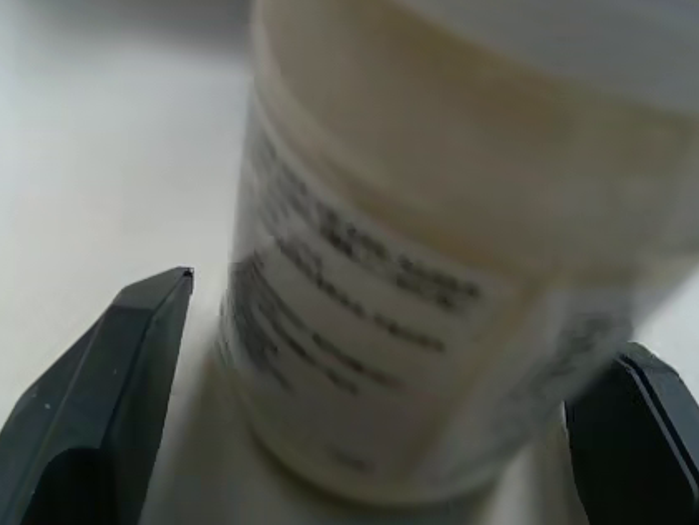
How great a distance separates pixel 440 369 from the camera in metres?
0.067

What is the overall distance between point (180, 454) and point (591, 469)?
0.058 meters

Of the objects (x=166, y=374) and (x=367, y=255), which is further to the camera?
(x=166, y=374)

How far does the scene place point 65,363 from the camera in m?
0.073

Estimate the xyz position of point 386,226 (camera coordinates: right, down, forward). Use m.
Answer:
(0.003, -0.003, 0.056)

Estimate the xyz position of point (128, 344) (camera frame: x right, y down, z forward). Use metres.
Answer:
(-0.025, 0.009, 0.074)

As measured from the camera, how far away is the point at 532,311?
0.200 ft

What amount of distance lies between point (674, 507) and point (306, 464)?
46 mm

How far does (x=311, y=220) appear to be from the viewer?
60 mm

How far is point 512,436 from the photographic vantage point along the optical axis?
84 mm

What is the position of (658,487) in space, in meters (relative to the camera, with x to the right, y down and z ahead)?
(0.036, 0.026, 0.076)

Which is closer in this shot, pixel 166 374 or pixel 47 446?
pixel 47 446

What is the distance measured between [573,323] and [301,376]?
0.100 feet

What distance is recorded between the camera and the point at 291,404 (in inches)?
3.18

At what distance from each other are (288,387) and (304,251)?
0.072 feet

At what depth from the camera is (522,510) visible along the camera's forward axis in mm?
101

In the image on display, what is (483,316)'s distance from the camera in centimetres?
6.1

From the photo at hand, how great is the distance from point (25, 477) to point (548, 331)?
0.053m

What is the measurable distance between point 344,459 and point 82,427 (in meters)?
0.033

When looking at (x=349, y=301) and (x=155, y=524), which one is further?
(x=155, y=524)

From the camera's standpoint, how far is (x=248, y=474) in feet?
0.312
